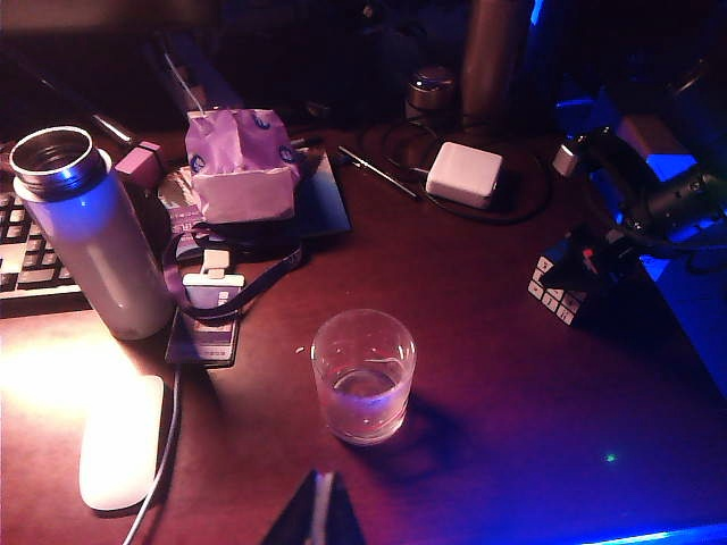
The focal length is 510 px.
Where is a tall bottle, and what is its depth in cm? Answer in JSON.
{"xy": [66, 184], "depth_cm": 35.6}
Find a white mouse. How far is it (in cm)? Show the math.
Position in the image: (119, 445)
Endpoints: (113, 509), (126, 381)
Size in the image = √((126 - 113)² + (509 - 381)²) = 129 px
True size ≈ 10.5 cm
Distance = focal length · true size / size in the image = 510 · 10.5 / 129 = 41.5 cm
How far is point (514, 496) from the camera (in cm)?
41.0
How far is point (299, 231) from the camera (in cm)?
58.1
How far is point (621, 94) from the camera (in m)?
0.740
